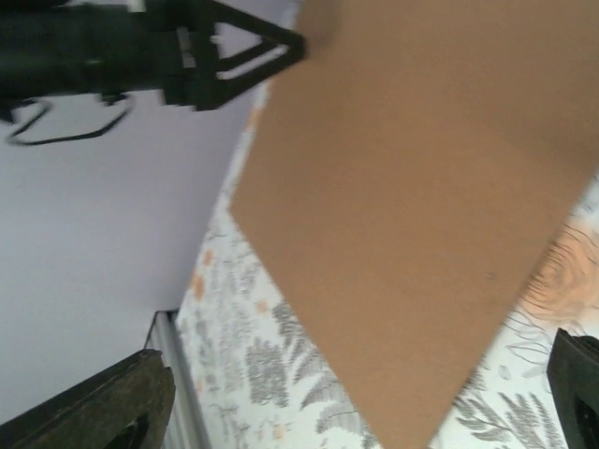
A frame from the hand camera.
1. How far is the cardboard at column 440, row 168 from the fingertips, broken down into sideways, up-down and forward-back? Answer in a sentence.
My fingers reach the cardboard at column 440, row 168 once I move 4.1 centimeters right, 0.9 centimeters up and 13.4 centimeters forward.
